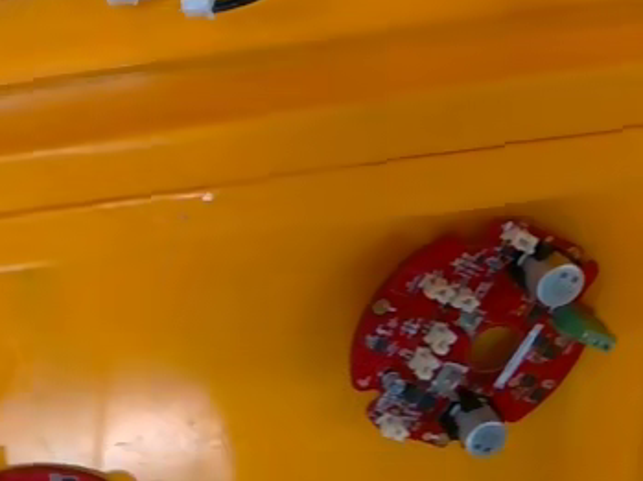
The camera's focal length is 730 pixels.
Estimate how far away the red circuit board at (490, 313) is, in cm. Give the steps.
Physical size ≈ 9.1 cm
Edge pixels: (378, 426), (565, 239)
Size in the image = √((565 - 378)² + (426 - 239)²) = 264 px
Depth = focal length · physical size / size in the image = 730 · 9.1 / 264 = 25.2 cm
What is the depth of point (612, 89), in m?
0.168
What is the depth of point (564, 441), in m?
0.282
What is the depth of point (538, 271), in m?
0.231
